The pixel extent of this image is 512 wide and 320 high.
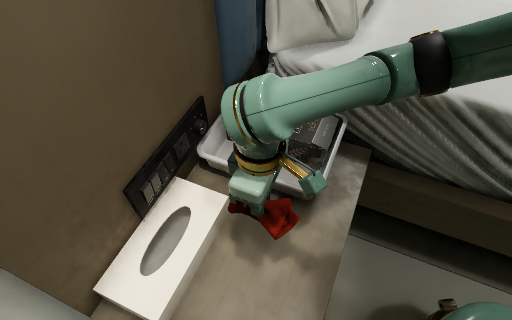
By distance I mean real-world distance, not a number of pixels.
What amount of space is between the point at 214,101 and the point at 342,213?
1.230 ft

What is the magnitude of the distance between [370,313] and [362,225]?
0.275m

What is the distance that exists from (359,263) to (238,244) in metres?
0.539

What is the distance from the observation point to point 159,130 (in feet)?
1.885

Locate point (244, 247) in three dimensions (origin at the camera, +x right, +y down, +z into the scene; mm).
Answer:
(-22, 170, 628)

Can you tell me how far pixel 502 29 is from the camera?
1.238 feet

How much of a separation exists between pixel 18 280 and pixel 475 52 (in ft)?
2.180

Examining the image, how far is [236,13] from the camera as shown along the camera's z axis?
25.68 inches

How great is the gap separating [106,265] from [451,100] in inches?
28.73

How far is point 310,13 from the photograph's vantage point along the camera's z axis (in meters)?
0.729

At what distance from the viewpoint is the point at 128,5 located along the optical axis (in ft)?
1.379

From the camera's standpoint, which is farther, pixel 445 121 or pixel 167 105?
pixel 445 121

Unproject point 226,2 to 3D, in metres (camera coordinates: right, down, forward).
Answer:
(-0.056, -0.301, 0.619)

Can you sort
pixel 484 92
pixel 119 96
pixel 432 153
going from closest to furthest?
pixel 119 96, pixel 484 92, pixel 432 153

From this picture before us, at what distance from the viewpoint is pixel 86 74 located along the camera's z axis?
1.290ft

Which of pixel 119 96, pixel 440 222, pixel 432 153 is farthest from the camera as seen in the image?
pixel 440 222

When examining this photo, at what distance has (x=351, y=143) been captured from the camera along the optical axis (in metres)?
0.835

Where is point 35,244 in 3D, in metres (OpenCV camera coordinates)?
(-0.273, 0.105, 0.402)

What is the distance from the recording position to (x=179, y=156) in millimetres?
646

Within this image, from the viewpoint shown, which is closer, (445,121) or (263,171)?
(263,171)

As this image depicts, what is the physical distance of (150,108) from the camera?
0.531 m

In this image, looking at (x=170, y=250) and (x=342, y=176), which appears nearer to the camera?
(x=170, y=250)

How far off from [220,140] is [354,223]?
0.582 metres
